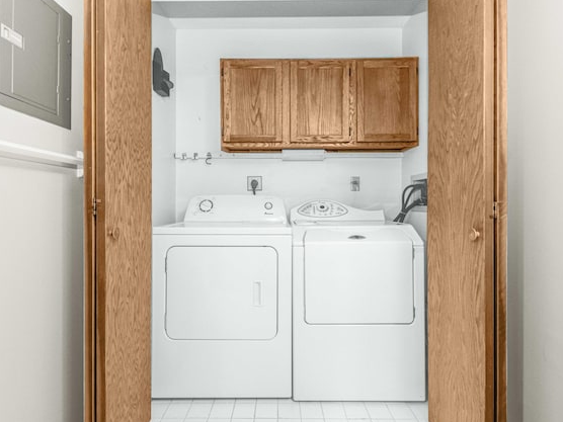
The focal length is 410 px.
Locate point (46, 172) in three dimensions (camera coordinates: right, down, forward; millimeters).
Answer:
(-779, -127, 1360)

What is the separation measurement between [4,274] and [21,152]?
1.15 feet

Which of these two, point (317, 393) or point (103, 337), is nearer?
point (103, 337)

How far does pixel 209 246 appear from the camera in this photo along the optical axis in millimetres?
2141

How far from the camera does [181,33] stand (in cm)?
294

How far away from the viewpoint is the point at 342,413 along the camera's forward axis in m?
2.04

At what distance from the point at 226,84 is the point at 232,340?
1544 mm

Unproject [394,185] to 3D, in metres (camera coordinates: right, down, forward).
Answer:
(0.81, -0.18, 2.95)

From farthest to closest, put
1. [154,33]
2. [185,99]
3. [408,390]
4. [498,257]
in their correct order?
[185,99] → [154,33] → [408,390] → [498,257]

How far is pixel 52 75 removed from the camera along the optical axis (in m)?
1.38

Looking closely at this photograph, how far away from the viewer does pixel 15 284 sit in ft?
3.94

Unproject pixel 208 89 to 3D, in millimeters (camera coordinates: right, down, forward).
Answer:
(-529, -876, 2960)

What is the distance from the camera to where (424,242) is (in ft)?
7.37

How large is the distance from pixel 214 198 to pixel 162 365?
43.1 inches

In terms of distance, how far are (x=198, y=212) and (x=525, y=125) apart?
6.23 ft

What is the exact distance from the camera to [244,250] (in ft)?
7.02

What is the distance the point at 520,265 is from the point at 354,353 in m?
0.95

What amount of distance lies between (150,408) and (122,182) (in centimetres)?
110

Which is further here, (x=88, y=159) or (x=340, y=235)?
(x=340, y=235)

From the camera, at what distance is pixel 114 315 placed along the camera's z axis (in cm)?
142

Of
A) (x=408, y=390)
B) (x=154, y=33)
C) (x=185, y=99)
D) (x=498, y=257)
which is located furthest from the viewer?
(x=185, y=99)

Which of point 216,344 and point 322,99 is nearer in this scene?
point 216,344

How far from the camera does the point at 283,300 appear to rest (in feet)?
7.00
